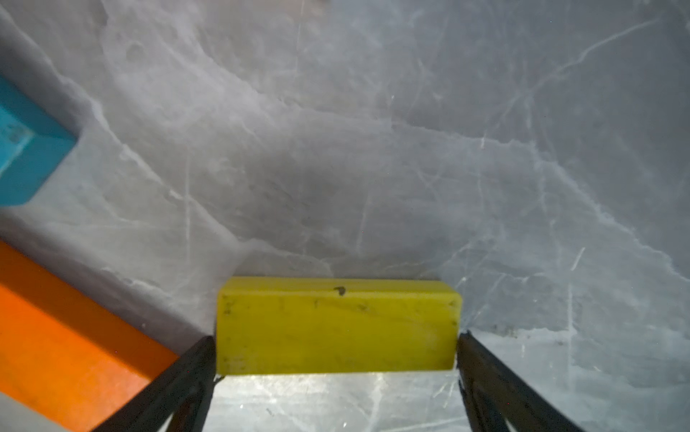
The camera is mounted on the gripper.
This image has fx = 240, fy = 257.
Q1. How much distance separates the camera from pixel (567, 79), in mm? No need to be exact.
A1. 108 mm

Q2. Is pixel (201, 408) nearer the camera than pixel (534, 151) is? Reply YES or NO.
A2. YES

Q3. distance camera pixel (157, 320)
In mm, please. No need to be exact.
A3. 97 mm

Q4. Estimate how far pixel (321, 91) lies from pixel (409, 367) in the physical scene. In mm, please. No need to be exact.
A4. 105 mm

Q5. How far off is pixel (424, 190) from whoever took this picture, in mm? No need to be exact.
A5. 103 mm

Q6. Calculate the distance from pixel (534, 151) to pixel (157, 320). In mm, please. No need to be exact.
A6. 174 mm

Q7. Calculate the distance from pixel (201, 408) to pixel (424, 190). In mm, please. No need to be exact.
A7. 114 mm

